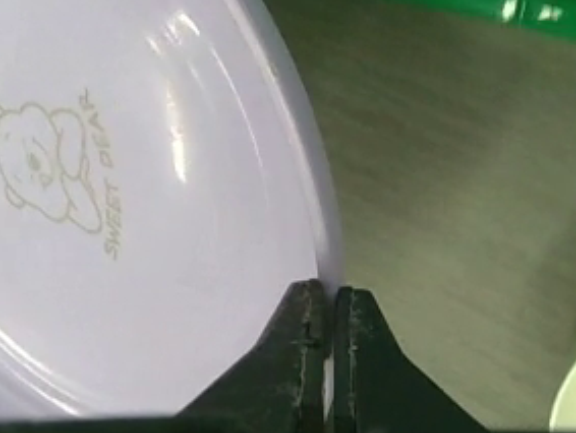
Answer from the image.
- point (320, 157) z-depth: 13.7 centimeters
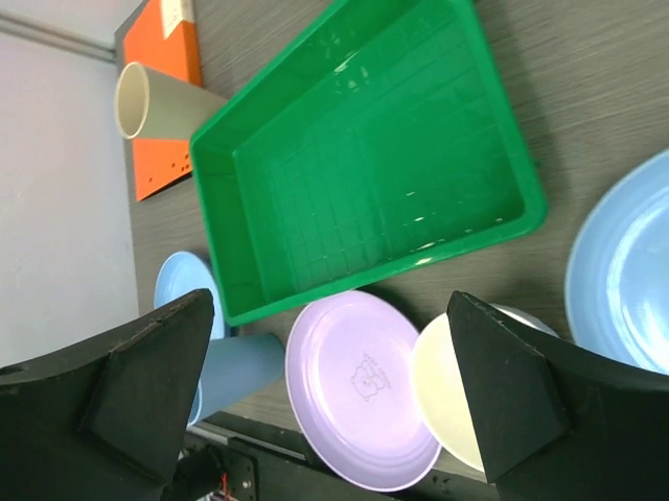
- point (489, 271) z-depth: 33.9 centimeters
